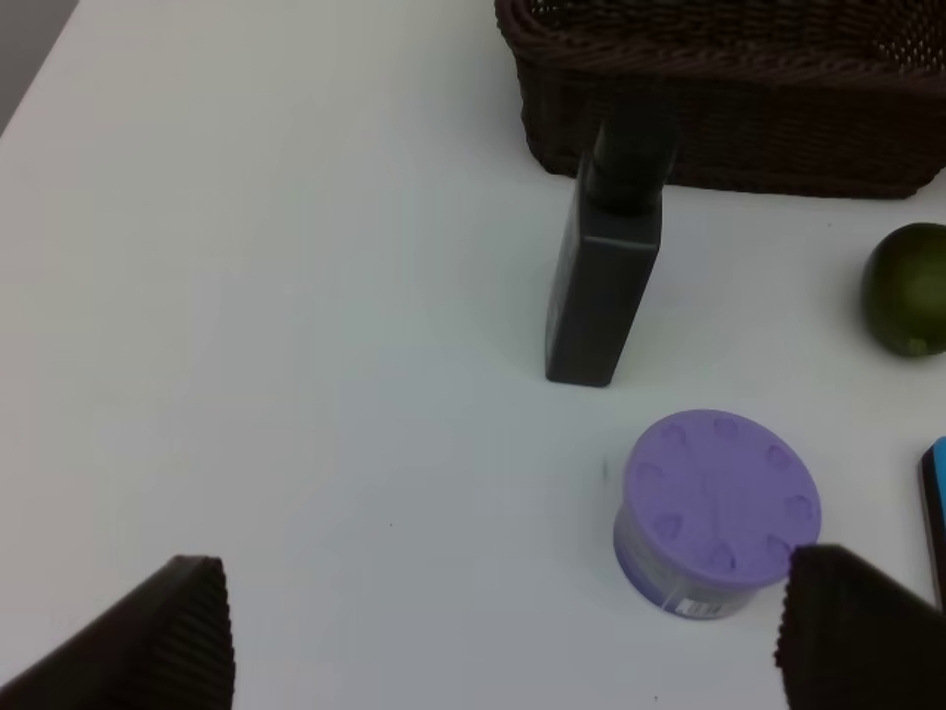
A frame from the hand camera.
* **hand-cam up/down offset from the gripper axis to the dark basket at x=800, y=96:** 1.9cm up
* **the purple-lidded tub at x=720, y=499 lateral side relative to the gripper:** Right
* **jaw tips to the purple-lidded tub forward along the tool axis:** 19.7cm
